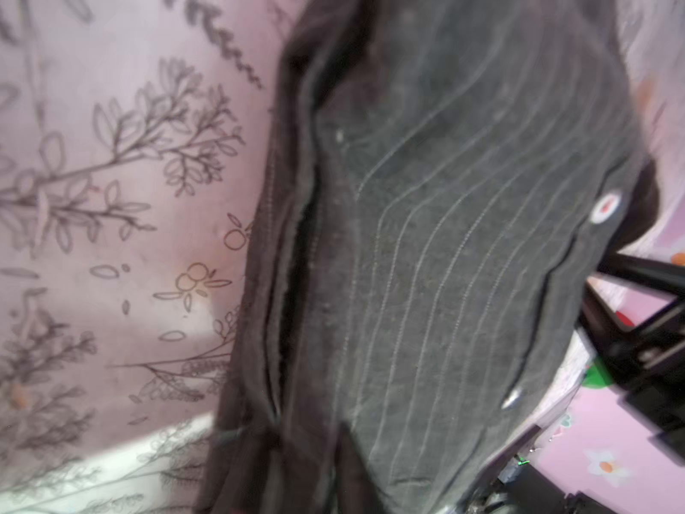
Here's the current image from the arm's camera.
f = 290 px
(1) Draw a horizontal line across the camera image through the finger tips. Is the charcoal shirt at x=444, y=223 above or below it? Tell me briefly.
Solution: In the camera image, the charcoal shirt at x=444, y=223 is above the finger tips.
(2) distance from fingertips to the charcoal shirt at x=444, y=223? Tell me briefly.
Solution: About 75 millimeters.
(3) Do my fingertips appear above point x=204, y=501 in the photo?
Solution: Yes.
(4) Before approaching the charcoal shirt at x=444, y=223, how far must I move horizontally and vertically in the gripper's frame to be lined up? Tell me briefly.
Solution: You'd move 39 millimeters to the right and 61 millimeters up.
